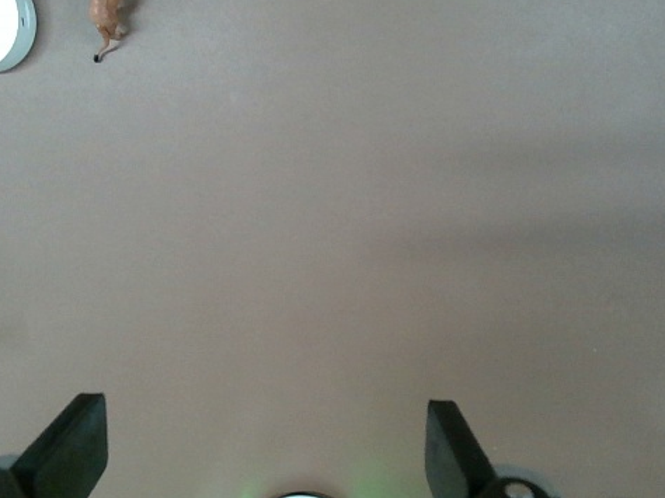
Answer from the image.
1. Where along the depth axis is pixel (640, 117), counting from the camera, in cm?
Somewhere near 60.0 cm.
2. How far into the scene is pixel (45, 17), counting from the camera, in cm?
Somewhere near 56.3 cm.
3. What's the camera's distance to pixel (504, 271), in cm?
About 64.9 cm from the camera.
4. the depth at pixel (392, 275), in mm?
The camera is 650 mm from pixel (392, 275).
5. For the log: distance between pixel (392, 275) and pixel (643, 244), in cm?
About 28.9 cm.
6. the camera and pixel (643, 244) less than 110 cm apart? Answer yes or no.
yes
